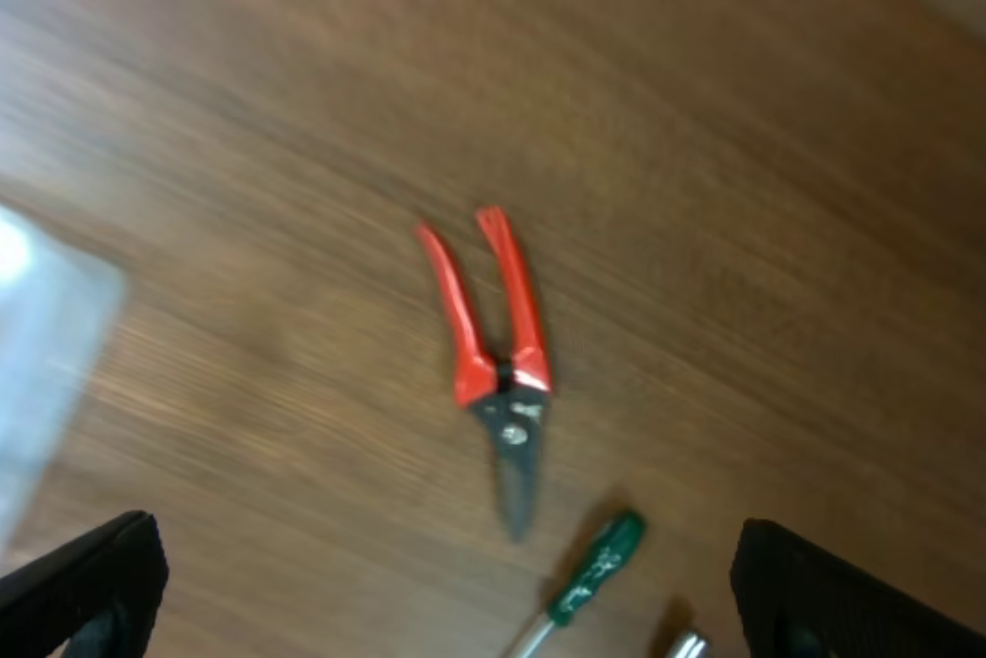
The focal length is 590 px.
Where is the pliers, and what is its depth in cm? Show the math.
Pixel: (499, 386)
Endpoints: (456, 384), (547, 363)
Span in pixels = √((547 − 456)² + (384 − 363)²) = 93 px
True span ≈ 4.8 cm
Depth = focal length × true span / span in pixels = 590 × 4.8 / 93 = 30.5 cm
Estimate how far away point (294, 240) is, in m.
0.302
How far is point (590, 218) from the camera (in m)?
0.326
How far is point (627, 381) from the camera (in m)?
0.331
